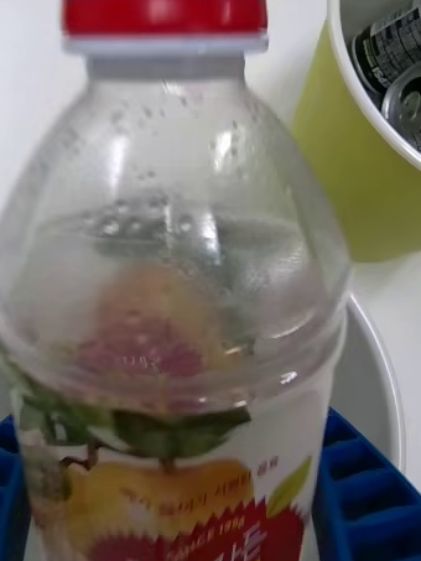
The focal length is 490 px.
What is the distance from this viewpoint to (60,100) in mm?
436

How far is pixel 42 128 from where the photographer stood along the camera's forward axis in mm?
429

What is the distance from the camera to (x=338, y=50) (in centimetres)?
23.7

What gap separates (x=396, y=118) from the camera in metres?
0.348

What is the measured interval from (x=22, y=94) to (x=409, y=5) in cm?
32.7

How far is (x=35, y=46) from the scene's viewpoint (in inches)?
17.40

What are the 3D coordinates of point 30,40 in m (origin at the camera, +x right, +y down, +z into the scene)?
(-0.172, -0.229, 0.442)

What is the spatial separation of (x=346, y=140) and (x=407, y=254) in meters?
0.222

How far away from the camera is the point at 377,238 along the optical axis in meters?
0.370

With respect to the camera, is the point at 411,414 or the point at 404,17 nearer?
the point at 404,17

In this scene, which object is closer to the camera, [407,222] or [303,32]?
[407,222]

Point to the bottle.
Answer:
(173, 358)

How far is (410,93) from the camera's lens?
13.41 inches

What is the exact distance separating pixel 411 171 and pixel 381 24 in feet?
0.546

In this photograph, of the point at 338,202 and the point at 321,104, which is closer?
the point at 321,104

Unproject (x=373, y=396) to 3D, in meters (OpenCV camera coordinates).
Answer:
(0.071, 0.051, 0.220)

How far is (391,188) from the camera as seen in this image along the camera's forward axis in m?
0.277

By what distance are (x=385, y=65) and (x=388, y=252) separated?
0.475ft
